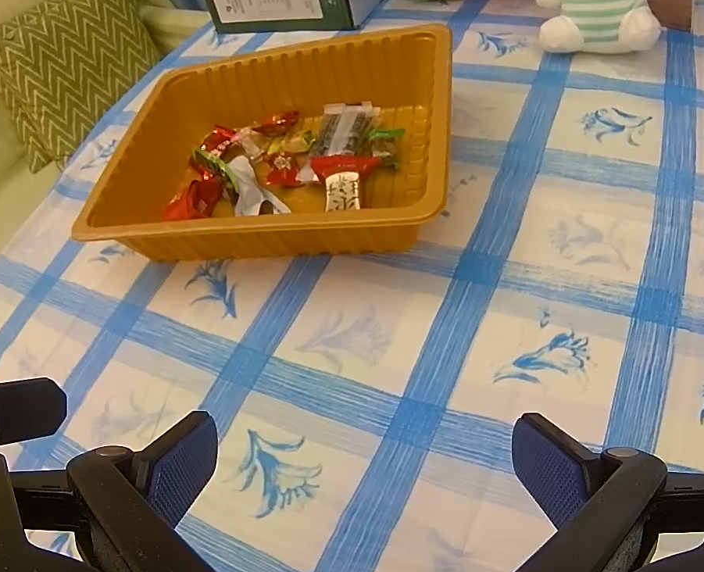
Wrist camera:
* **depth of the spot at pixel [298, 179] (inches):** 17.4
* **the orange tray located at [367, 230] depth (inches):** 14.3
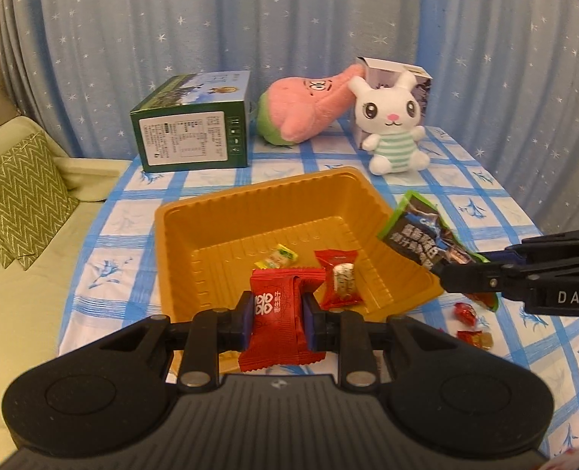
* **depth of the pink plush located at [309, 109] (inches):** 19.1
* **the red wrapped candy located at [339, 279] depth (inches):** 11.7
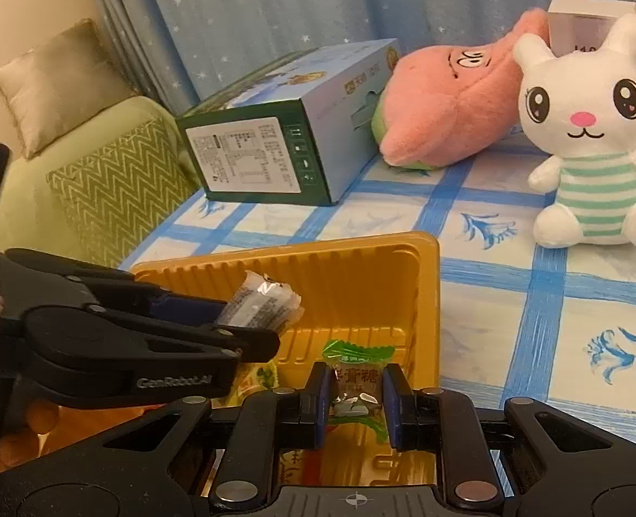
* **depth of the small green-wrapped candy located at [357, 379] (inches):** 5.2
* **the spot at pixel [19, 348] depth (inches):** 4.4
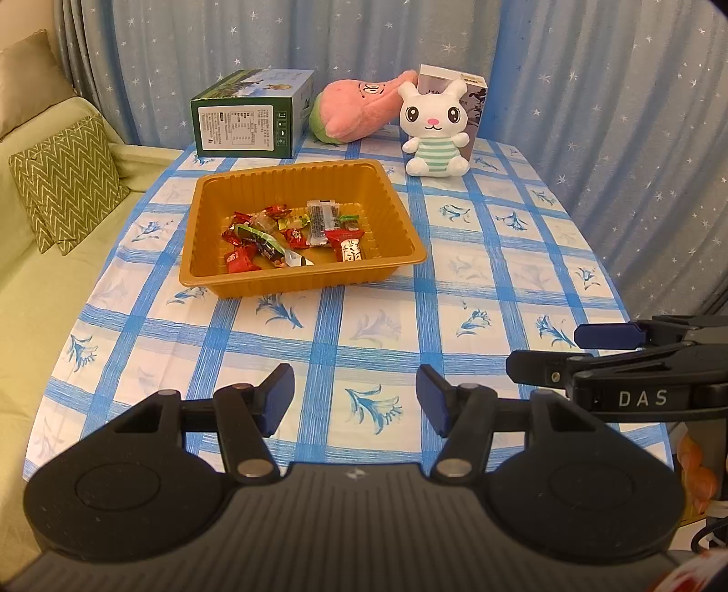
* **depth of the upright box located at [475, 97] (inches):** 21.5
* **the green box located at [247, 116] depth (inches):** 21.4
